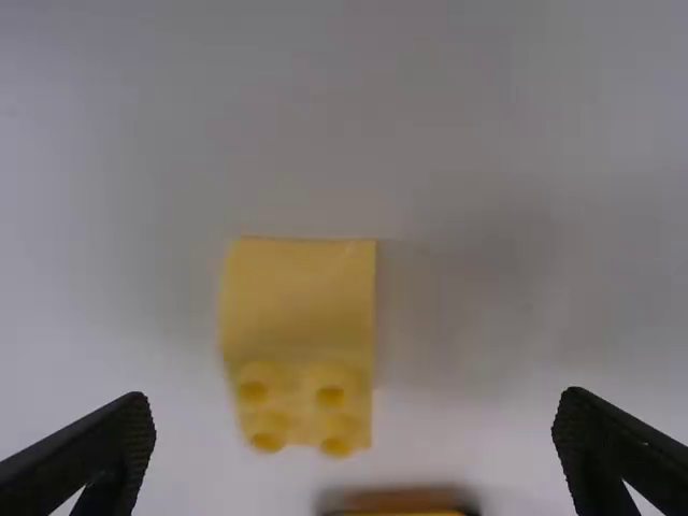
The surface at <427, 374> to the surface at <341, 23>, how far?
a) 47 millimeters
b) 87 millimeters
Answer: b) 87 millimeters
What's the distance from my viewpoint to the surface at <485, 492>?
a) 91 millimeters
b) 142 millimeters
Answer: b) 142 millimeters
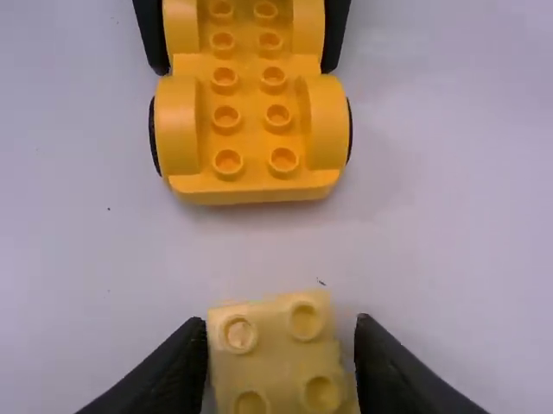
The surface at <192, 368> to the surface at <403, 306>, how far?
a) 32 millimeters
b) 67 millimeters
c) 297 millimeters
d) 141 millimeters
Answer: b) 67 millimeters
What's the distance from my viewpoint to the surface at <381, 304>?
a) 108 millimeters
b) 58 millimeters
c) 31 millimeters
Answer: a) 108 millimeters
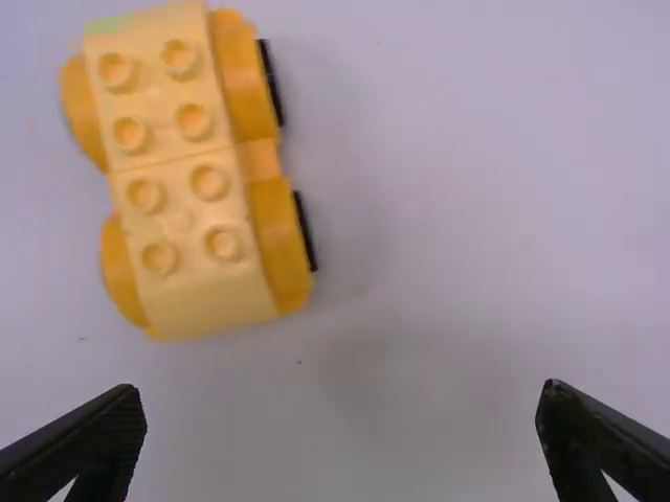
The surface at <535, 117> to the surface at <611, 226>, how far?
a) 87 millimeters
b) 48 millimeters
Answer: b) 48 millimeters
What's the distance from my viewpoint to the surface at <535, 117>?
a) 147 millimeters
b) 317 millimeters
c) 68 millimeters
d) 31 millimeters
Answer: a) 147 millimeters
